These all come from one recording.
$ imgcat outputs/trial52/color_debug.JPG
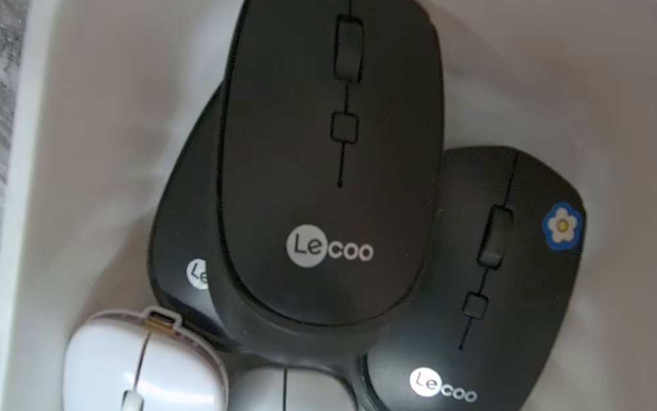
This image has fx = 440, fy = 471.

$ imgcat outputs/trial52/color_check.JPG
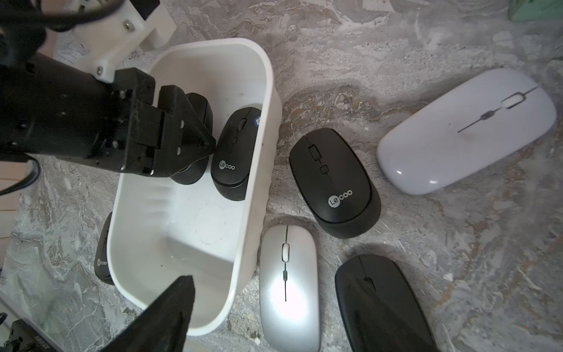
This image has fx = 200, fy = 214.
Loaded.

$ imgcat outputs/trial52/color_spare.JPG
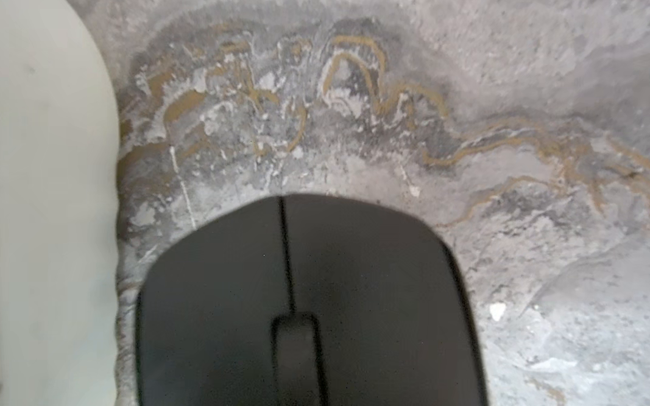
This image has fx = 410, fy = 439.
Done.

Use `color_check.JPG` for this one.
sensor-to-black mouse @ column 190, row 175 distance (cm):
22.9
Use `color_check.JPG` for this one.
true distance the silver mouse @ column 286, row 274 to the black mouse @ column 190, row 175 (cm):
14.5
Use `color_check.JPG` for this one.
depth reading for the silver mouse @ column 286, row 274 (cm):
18.0
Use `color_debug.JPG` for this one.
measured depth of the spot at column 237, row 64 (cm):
10.5
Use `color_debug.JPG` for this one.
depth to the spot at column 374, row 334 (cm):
10.8
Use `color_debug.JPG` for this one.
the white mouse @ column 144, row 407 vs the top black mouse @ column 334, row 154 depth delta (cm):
2.7
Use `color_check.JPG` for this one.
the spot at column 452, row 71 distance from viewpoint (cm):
17.2
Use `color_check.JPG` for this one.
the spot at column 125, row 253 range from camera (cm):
21.9
